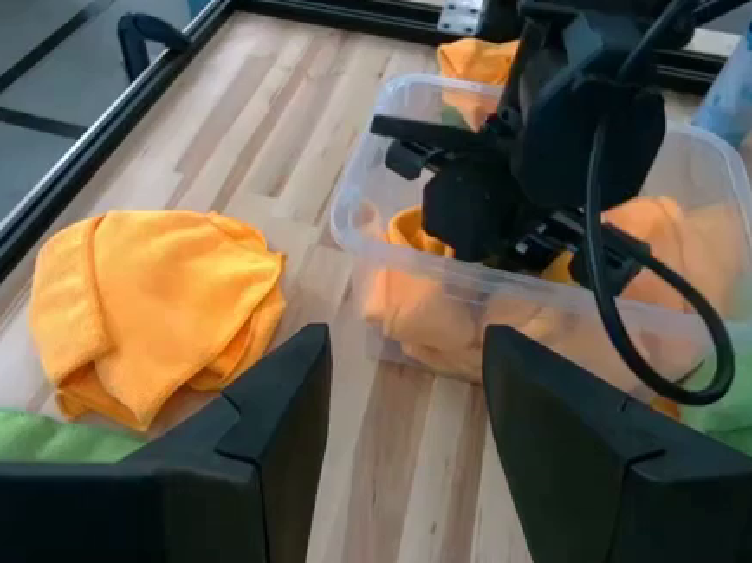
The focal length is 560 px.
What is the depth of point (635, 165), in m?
0.244
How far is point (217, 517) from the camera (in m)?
0.043
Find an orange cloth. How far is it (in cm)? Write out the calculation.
Position in the image: (156, 288)
Edge pixels: (30, 321), (278, 321)
Span in the image = 278 - 30 = 248 px
True span ~ 17.5 cm
Distance = focal length * true span / span in the image = 560 * 17.5 / 248 = 39.5 cm
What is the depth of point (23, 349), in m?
0.427
